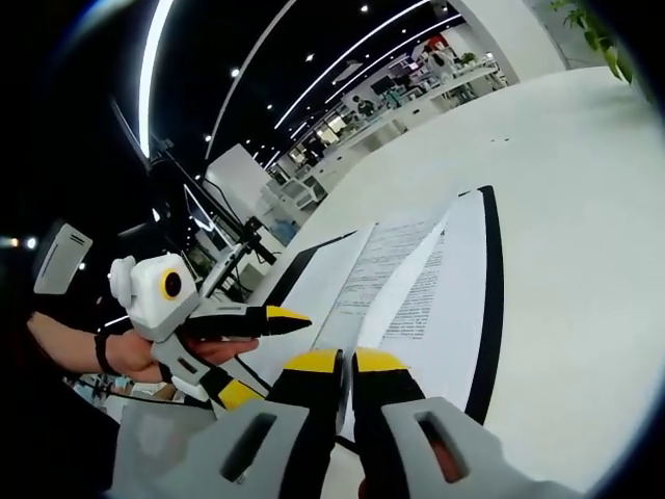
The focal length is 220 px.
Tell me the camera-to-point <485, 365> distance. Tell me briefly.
Somewhere near 0.4 feet.

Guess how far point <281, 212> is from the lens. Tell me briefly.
It's roughly 13.5 feet from the lens.

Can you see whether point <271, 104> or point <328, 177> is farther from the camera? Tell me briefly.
The farther one is point <271, 104>.

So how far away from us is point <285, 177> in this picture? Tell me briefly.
17.0 feet.

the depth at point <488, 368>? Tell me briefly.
Its depth is about 0.4 feet.

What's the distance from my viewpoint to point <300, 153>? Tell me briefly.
About 16.7 feet from the camera.

